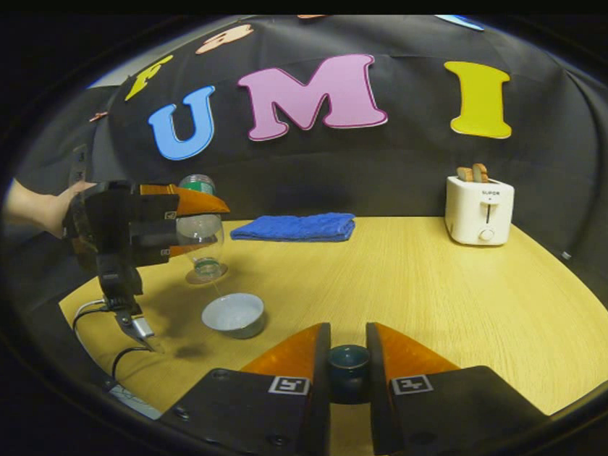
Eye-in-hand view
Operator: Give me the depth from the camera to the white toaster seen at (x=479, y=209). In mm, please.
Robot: 319mm
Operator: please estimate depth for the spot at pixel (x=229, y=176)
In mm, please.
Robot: 673mm
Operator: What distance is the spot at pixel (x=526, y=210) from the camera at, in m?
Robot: 0.388m
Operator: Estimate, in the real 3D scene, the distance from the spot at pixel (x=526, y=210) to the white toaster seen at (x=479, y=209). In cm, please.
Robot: 33.9cm
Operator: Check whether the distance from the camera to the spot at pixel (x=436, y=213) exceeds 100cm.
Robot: nope
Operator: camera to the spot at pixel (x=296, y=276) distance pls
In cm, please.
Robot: 37.3cm
